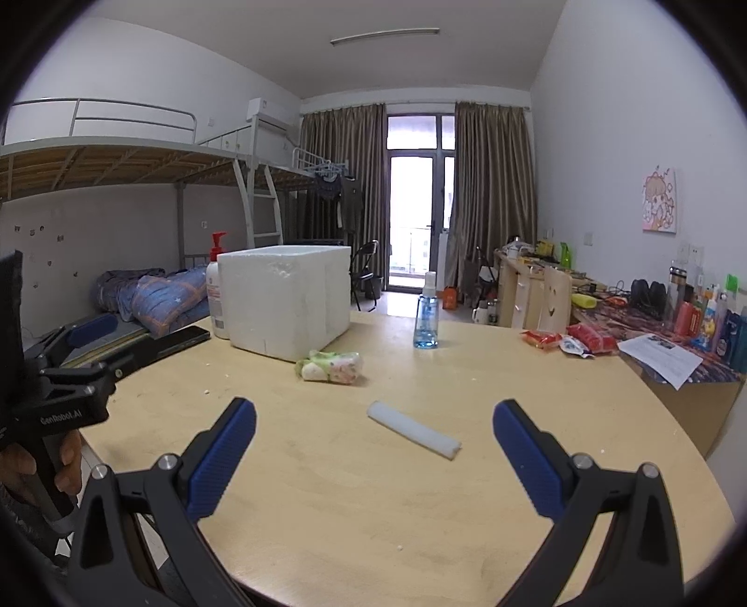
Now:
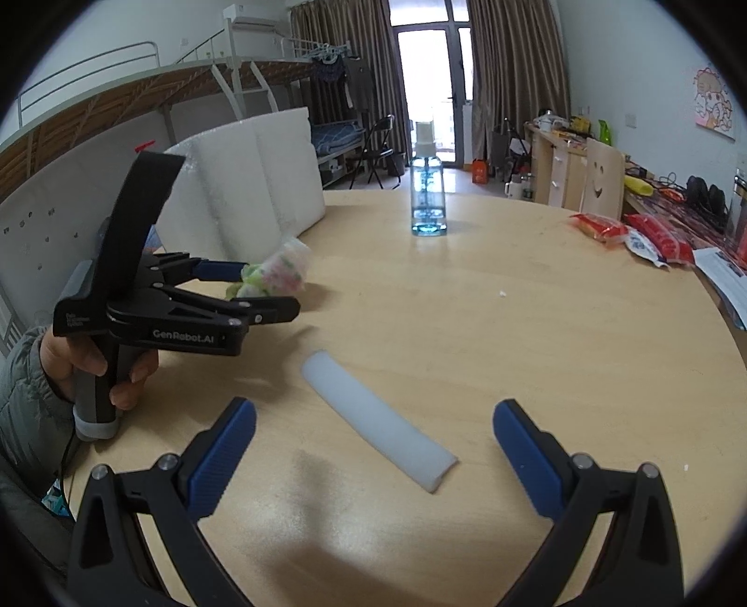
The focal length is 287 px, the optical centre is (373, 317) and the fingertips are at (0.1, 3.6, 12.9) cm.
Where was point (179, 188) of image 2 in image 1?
[269, 285]
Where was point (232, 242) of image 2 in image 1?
[302, 334]
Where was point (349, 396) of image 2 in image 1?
[400, 421]
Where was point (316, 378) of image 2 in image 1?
[377, 414]
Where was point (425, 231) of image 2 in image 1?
[423, 345]
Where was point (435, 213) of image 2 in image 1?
[430, 334]
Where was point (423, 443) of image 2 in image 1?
[443, 438]
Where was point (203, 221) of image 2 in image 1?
[284, 315]
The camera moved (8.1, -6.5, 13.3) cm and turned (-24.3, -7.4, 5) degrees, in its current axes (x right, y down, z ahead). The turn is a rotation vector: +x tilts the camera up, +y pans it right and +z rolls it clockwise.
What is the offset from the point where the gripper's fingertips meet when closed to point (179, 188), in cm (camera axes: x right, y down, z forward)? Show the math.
Match in image 1: (269, 285)
Lens distortion: too large to triangulate
Depth by eye: about 21.2 cm
Right of the camera: about -19.1 cm
Down from the camera: about -12.7 cm
Offset = (right, down, depth) - fingertips = (-19.1, -12.7, 21.2) - (0.1, 3.6, 12.9) = (-19.2, -16.3, 8.3) cm
Is that point where the fingertips would close? no
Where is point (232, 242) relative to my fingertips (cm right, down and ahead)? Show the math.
Match in image 1: (302, 334)
Lens distortion: too large to triangulate
Depth by eye: about 24.9 cm
Right of the camera: about -13.8 cm
Down from the camera: about -7.3 cm
Offset = (right, down, depth) - fingertips = (-13.8, -7.3, 24.9) - (0.1, 3.6, 12.9) = (-13.9, -10.9, 12.0) cm
Is that point where the fingertips would close? no
